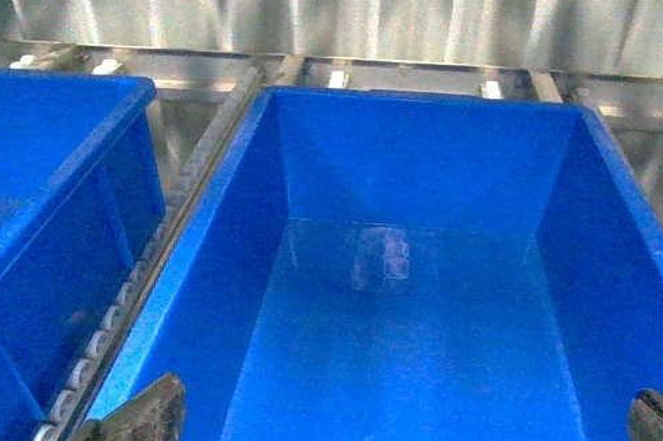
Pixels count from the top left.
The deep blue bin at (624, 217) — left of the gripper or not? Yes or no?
no
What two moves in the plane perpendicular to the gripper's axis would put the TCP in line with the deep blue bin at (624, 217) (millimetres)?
219 mm right / 110 mm down
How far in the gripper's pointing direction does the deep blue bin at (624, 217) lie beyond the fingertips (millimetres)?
approximately 336 mm
